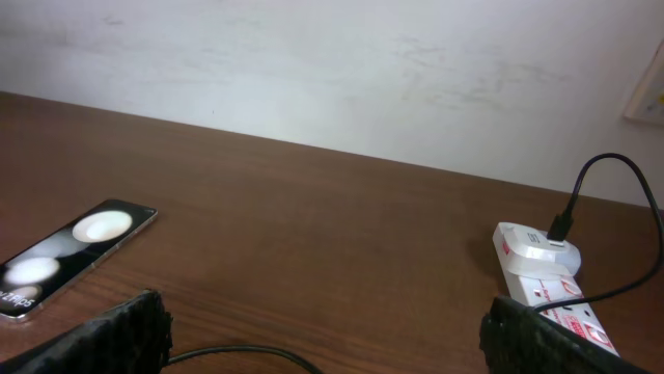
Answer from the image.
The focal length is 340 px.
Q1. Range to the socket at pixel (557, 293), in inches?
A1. From the lens, the socket at pixel (557, 293) is about 12.6 in away.

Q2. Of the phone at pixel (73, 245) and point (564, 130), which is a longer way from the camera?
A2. Of the phone at pixel (73, 245) and point (564, 130), the camera is farther from point (564, 130).

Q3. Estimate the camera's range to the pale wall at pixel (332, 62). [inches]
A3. The pale wall at pixel (332, 62) sits 22.2 in from the camera.

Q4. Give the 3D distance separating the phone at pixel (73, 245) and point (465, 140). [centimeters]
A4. The distance separating the phone at pixel (73, 245) and point (465, 140) is roughly 56.6 cm.

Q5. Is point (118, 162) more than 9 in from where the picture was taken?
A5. Yes.

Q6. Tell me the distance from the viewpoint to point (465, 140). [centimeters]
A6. From the lens, point (465, 140) is about 57.8 cm away.

